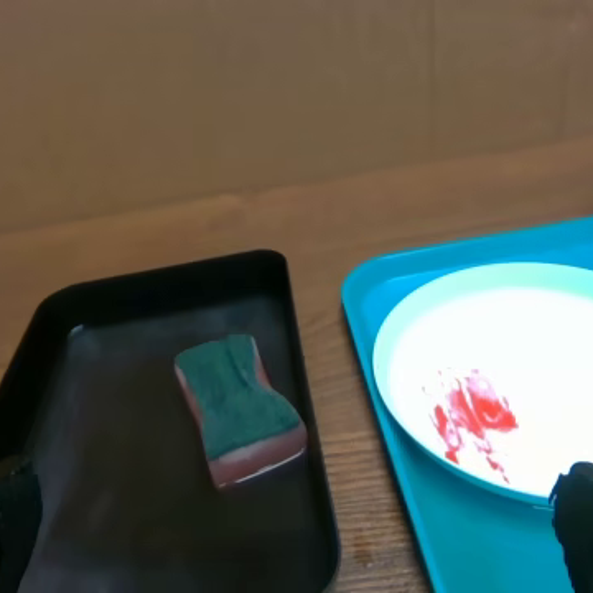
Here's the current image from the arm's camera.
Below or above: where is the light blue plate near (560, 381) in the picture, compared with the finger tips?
above
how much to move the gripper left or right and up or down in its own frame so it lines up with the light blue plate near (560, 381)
right by 0.151 metres and down by 0.107 metres
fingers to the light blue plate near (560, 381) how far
0.262 metres
